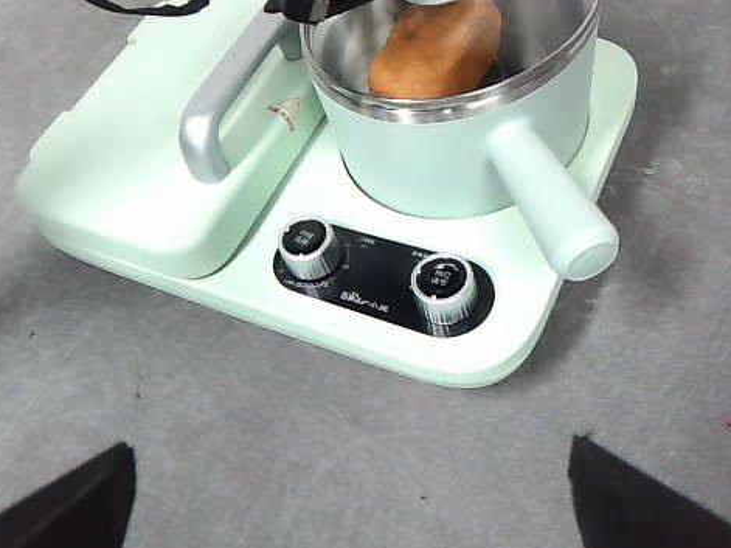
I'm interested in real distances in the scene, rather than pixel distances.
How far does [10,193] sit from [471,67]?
0.423m

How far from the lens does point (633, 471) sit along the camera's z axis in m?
0.107

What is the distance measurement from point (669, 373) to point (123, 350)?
34.6cm

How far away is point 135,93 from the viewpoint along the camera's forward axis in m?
0.491

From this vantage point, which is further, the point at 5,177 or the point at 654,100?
the point at 5,177

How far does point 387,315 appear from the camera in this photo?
381 millimetres

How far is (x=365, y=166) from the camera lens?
404mm

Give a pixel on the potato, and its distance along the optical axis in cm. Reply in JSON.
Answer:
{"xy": [438, 48], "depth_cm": 37.7}

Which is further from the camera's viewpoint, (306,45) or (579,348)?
(579,348)

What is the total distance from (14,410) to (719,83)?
1.748 feet

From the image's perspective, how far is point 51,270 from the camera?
53.8cm

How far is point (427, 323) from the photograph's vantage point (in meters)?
0.372

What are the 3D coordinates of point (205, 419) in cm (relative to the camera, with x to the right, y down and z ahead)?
(-10.0, 9.2, 43.4)

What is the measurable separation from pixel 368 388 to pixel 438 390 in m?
0.042

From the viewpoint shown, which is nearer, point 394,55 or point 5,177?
point 394,55

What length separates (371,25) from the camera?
40.2 centimetres

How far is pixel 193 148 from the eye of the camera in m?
0.407

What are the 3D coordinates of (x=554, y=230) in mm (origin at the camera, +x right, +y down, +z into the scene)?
(84, -19, 312)
